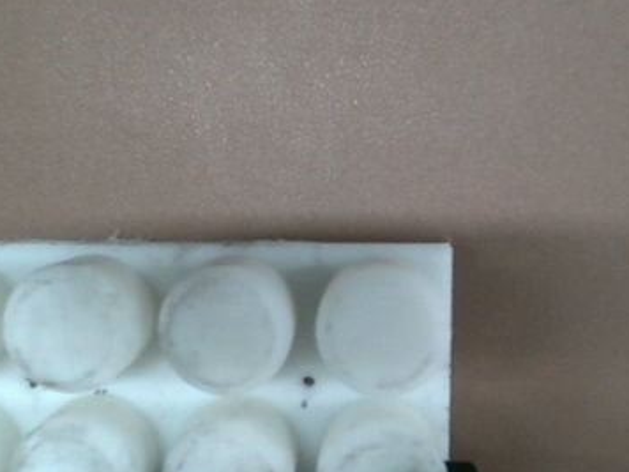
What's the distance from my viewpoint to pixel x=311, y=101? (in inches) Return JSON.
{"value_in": 6.0}
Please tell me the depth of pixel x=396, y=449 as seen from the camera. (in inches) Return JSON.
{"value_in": 5.5}
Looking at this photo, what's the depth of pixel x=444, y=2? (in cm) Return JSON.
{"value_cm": 15.0}
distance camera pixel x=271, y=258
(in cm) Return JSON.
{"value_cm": 15.2}
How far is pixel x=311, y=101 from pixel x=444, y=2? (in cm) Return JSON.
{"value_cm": 3.6}
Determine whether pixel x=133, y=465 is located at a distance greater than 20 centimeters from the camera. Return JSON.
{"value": false}
